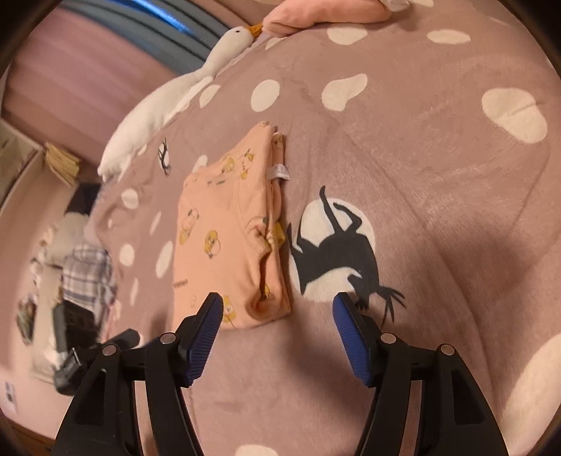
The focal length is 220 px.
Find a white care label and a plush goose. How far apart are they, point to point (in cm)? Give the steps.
White care label: pixel (279, 171), depth: about 19.5 cm
Plush goose: pixel (149, 114), depth: about 52.1 cm
Gap in the image plane: about 54.9 cm
Depth gap = 52.1 - 19.5 = 32.6 cm
Total distance = sqrt(gap in the image plane^2 + depth gap^2) = sqrt(54.9^2 + 32.6^2) = 63.8 cm
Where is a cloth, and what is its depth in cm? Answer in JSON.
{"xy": [228, 208], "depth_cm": 20.0}
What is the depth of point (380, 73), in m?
0.165
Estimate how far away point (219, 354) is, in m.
0.166
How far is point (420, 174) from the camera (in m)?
0.111
